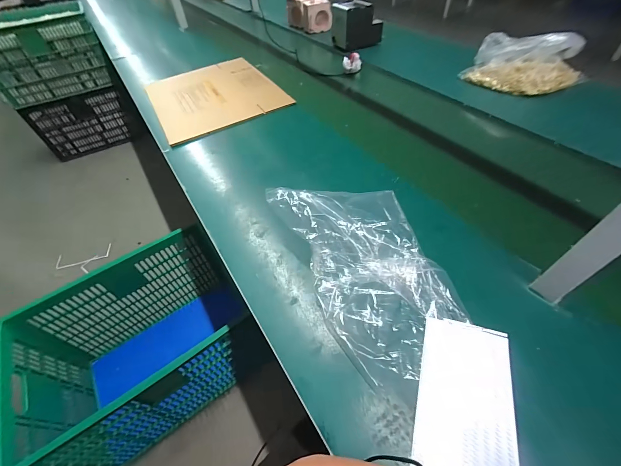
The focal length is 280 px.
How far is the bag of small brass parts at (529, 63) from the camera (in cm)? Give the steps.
Edge pixels: (458, 75), (582, 76)
True size ≈ 39.5 cm
Size in pixels = √((582 − 458)² + (76 − 75)²) = 124 px
Depth = focal length × true size / size in pixels = 280 × 39.5 / 124 = 89.2 cm
